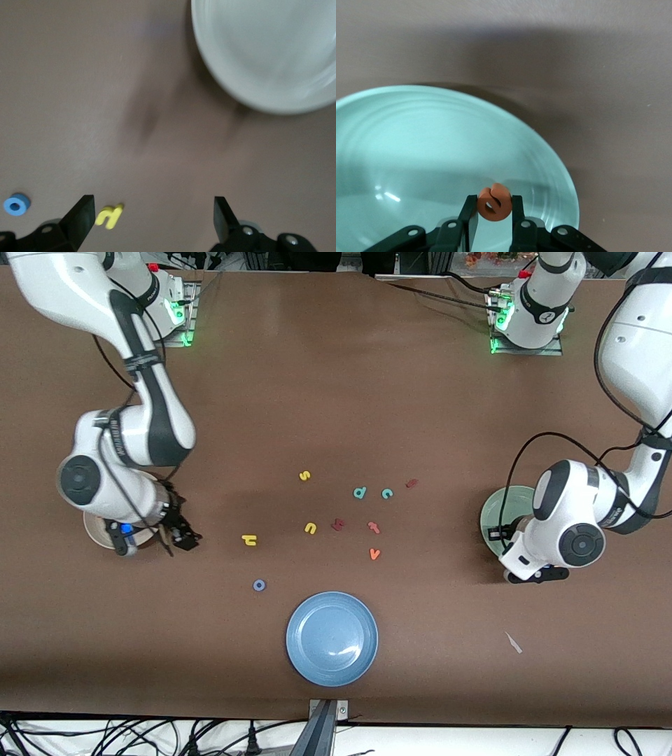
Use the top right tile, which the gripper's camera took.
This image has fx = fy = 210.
> Could you tell me how far apart pixel [512, 241] and the green plate at [412, 152] really are? Answer in centimetres.
The distance is about 9.8 centimeters.
> Quick one: depth of pixel [339, 210]? Answer in centimetres.
Close to 16.9 centimeters.
> distance camera the green plate at [412, 152]
Answer in centimetres.
That's 15.6 centimeters.
> From this vantage point, how far off is pixel [645, 155]? Answer in centimetres.
Estimated at 15.1 centimeters.
